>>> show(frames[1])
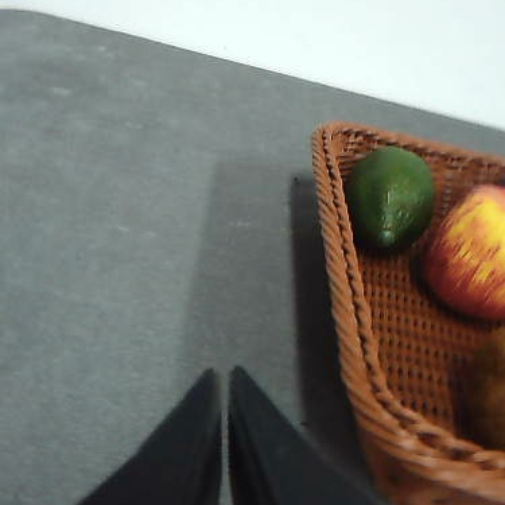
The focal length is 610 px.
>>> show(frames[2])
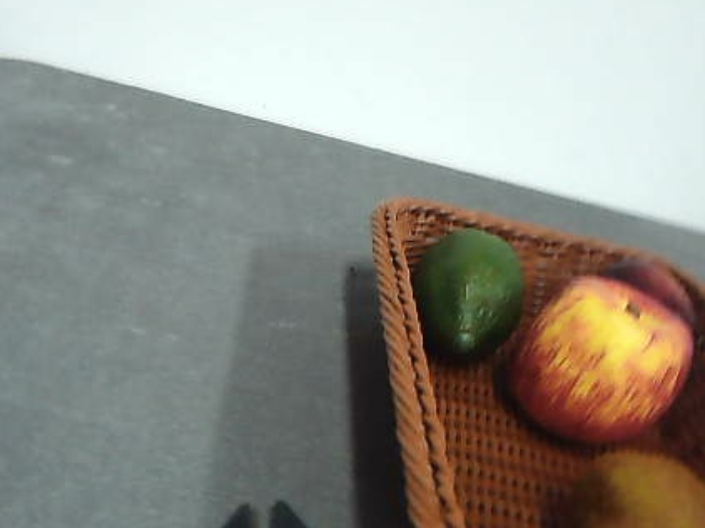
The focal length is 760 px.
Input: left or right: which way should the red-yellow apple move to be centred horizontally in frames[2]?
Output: left
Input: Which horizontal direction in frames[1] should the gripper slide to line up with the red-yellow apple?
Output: right
